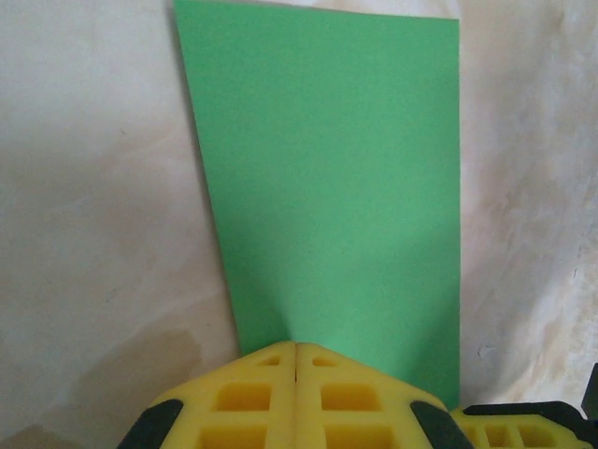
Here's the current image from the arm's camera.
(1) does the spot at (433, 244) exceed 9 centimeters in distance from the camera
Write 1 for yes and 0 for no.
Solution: 1
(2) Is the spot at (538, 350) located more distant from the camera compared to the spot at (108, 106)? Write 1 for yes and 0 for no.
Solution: 1
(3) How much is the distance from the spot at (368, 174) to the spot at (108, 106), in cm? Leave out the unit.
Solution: 7
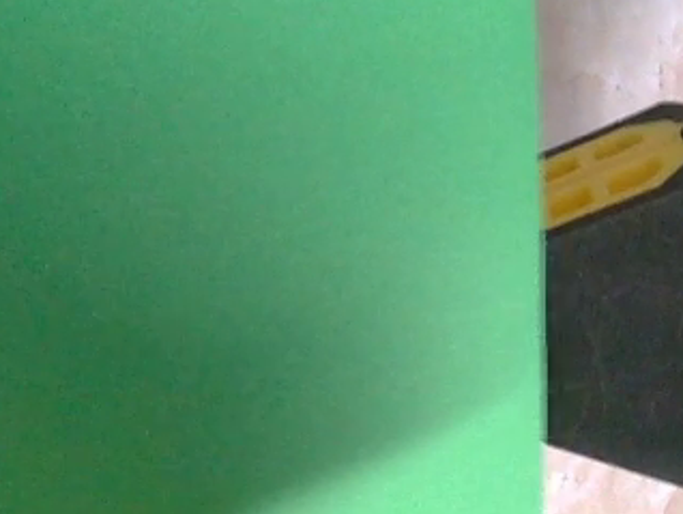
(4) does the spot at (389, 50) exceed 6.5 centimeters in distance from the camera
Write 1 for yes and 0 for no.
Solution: 1
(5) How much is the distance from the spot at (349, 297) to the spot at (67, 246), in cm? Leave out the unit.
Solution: 3
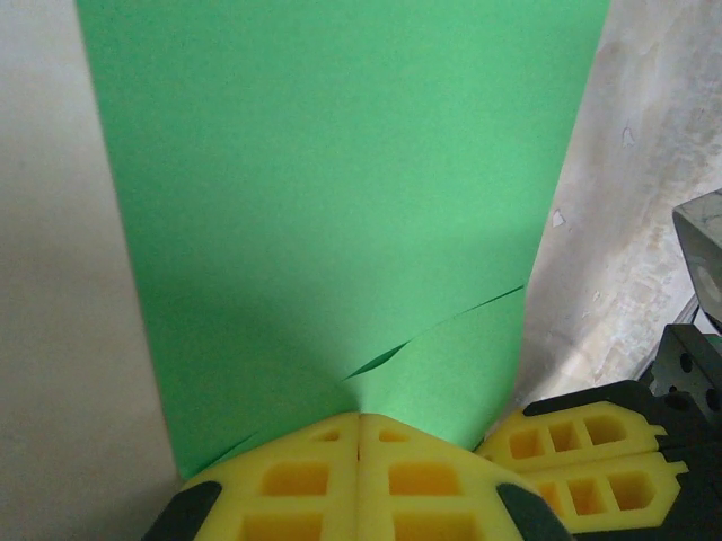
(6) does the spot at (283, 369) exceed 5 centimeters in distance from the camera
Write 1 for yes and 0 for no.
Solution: 1
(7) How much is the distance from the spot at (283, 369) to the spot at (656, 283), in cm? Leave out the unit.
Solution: 31
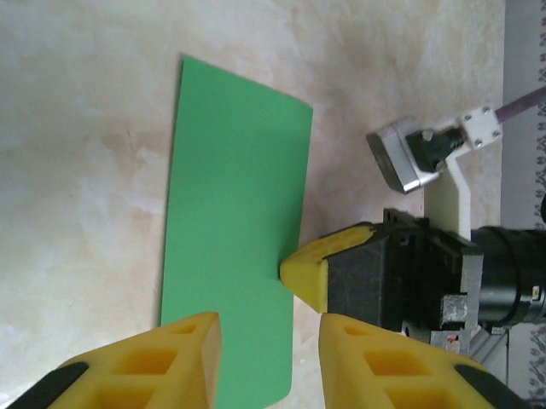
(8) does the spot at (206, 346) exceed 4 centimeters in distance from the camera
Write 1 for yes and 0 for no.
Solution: 1
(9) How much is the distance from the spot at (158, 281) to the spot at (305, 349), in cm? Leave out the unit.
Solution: 13
